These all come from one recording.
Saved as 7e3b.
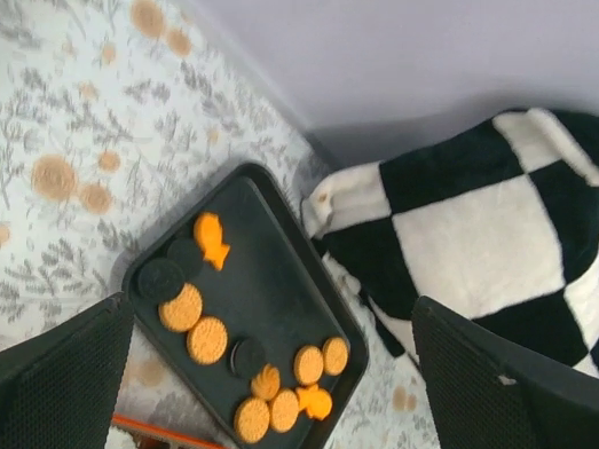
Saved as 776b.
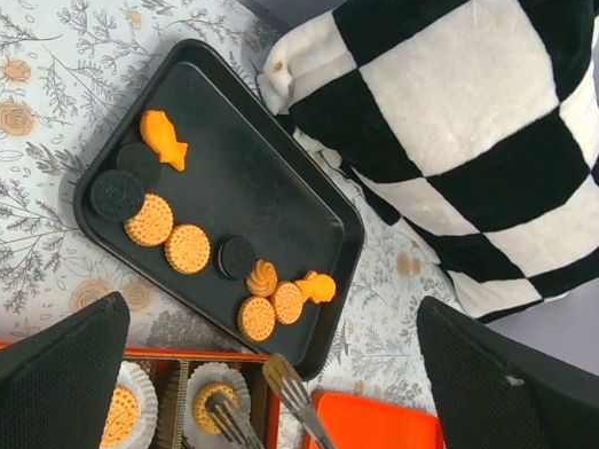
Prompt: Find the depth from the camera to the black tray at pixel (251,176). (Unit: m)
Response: 0.557m

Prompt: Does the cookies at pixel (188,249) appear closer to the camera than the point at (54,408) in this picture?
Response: no

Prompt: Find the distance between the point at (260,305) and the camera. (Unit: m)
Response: 0.530m

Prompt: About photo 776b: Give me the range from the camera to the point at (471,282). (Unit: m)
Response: 0.815m

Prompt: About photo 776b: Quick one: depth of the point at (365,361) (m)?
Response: 0.678m

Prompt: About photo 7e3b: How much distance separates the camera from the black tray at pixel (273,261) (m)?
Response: 0.606m

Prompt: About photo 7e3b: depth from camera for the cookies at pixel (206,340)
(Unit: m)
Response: 0.510m

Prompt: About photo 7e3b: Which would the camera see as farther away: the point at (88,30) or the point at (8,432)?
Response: the point at (88,30)

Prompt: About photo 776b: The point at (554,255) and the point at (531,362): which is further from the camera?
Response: the point at (554,255)

